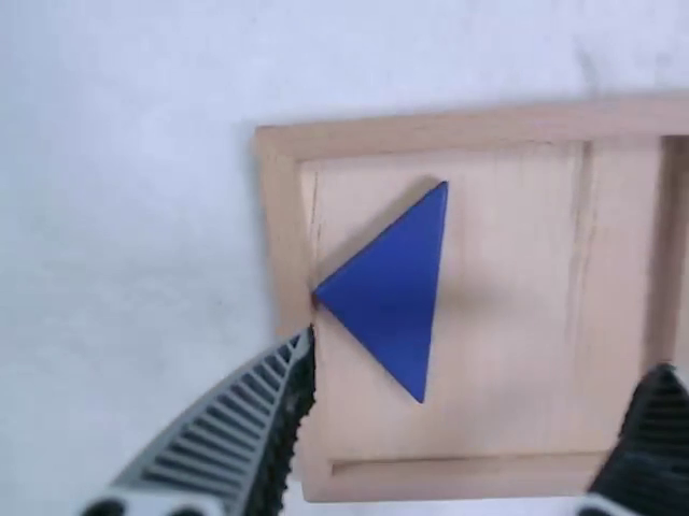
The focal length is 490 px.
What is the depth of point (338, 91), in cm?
13.9
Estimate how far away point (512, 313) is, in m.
0.154
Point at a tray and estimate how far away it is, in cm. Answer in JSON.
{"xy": [282, 215], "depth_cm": 14.9}
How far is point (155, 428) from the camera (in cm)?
17.2
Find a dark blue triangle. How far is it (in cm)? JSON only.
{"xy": [393, 291], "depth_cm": 15.3}
